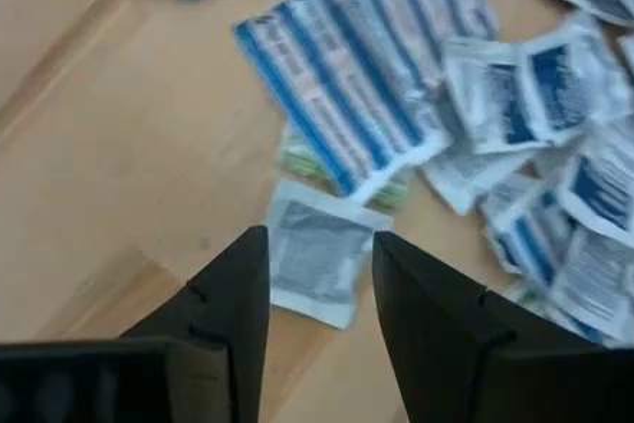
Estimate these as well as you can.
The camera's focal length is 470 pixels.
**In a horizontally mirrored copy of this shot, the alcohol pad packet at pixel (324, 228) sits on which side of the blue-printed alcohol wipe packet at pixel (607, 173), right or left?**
right

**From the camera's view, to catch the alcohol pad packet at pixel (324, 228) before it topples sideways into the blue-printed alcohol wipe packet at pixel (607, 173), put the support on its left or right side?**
right

